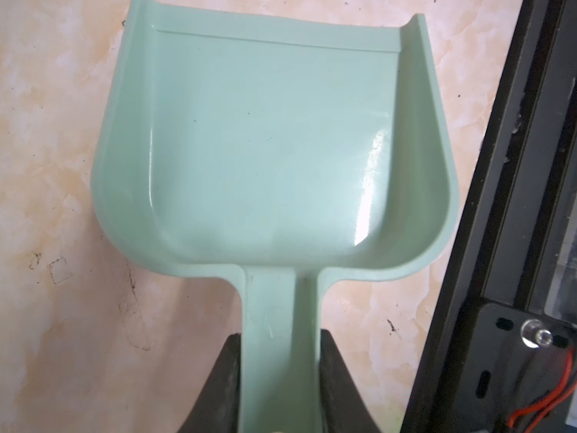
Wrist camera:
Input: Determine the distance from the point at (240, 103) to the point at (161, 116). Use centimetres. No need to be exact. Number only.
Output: 4
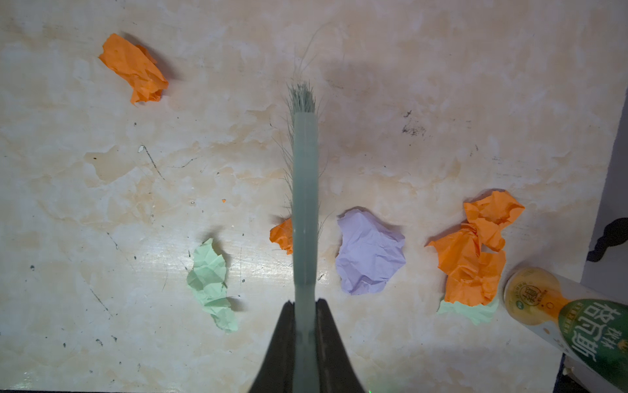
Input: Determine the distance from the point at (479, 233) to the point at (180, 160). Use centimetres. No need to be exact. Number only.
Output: 32
